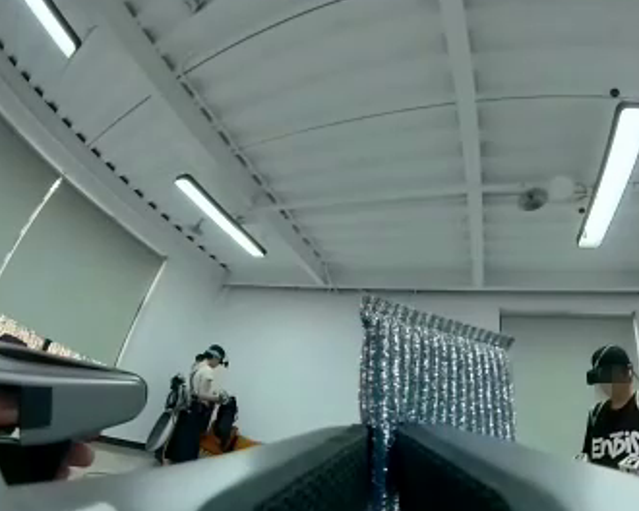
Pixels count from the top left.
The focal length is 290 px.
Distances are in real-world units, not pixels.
The spot at column 128, row 196 is how far from the spot at column 254, row 95? Don't use digits. Answer: Two hundred twenty-nine centimetres
Please verify whether the lens is less than 130 centimetres from the spot at column 394, row 165. (yes/no) Answer: No
In the actual world, the spot at column 614, row 148 is how far from the spot at column 243, row 111? Don't use digits. Answer: Two hundred twenty-two centimetres
Tell me by how much the spot at column 128, row 196 is farther from the camera than the spot at column 243, row 111. Don't use digits. Answer: One hundred twenty-eight centimetres
Straight-line distance, the spot at column 428, row 299 to the spot at column 126, row 144? Don't use digits. Answer: Three hundred thirty-six centimetres
How far off is the spot at column 614, row 148 from whoever took this picture? Don't use digits. Answer: Ninety-four centimetres
Is the spot at column 428, row 299 or the spot at column 254, row 95 the nearer one? Answer: The spot at column 254, row 95
